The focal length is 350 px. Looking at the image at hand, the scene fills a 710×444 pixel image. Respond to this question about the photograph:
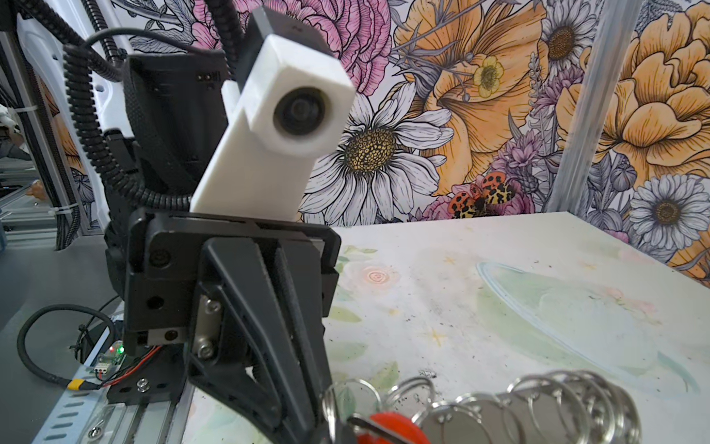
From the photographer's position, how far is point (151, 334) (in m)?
0.153

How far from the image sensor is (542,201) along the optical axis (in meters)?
0.831

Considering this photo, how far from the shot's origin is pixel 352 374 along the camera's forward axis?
0.363 metres

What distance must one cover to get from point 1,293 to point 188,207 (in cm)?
52.4

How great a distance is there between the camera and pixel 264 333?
0.118 metres

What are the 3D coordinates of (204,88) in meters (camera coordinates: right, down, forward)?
(-0.083, -0.068, 0.190)

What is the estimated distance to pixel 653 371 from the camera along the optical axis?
15.20 inches

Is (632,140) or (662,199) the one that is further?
(632,140)

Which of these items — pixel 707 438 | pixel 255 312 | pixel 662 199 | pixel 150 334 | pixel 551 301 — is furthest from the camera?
pixel 662 199

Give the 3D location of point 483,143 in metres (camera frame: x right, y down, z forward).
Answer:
(0.262, -0.146, 0.746)

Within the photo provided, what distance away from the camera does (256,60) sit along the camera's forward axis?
0.125 meters

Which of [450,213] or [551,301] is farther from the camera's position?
[450,213]

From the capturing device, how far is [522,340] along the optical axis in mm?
419

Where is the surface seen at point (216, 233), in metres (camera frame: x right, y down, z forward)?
(-0.058, 0.005, 0.140)

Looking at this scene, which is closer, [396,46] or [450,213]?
[396,46]

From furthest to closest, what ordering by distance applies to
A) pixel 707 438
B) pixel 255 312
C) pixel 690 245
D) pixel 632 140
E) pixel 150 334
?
1. pixel 632 140
2. pixel 690 245
3. pixel 707 438
4. pixel 150 334
5. pixel 255 312

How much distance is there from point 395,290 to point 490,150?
41.0cm

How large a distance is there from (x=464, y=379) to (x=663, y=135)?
0.569 m

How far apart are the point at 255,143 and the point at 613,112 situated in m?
0.811

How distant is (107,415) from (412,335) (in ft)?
1.076

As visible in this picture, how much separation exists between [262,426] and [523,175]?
0.802 m

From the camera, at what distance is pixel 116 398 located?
316 millimetres

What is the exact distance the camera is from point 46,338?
0.391 meters
